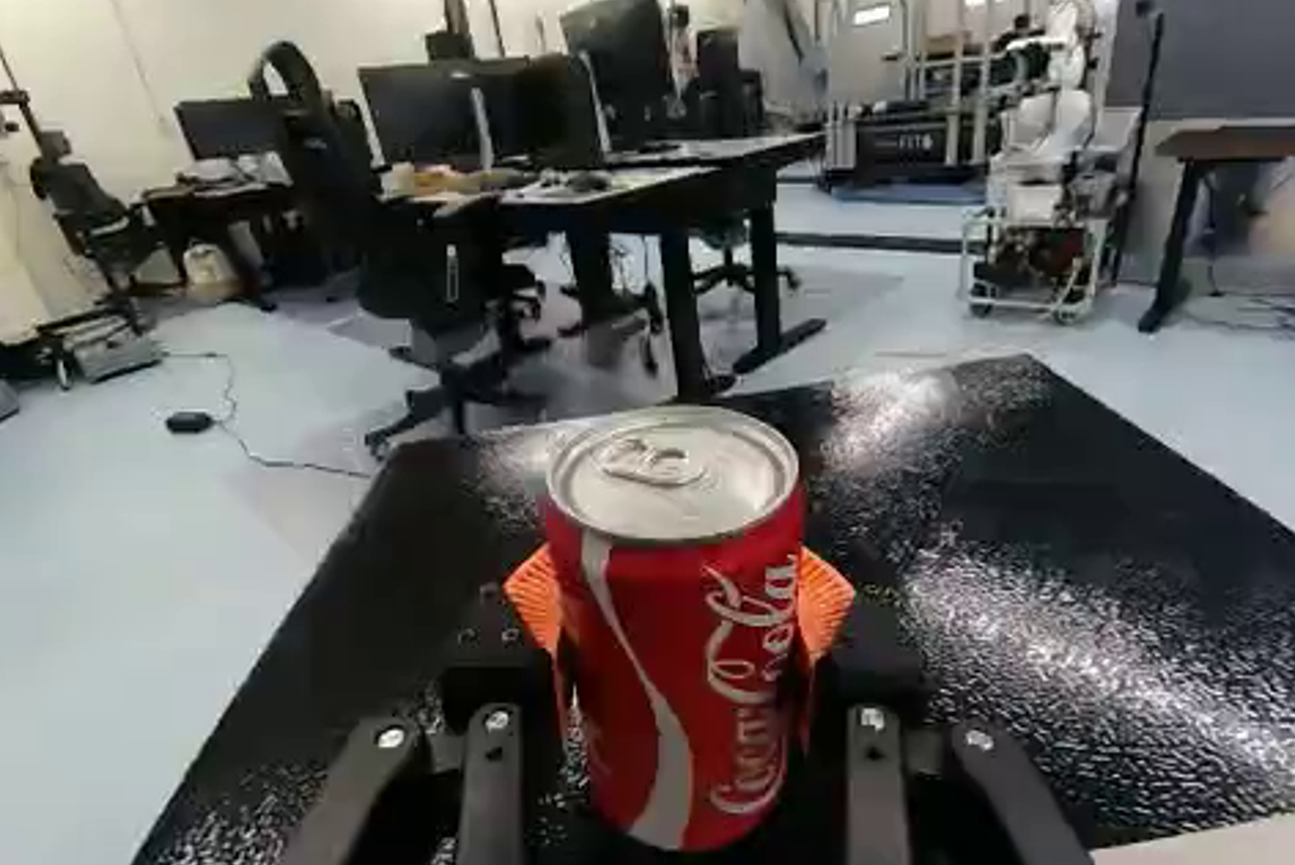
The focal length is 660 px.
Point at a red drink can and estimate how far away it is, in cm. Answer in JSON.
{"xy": [679, 621], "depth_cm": 13.6}
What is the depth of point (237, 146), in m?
3.920
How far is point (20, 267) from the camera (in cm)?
440.2
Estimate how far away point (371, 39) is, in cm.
521.0
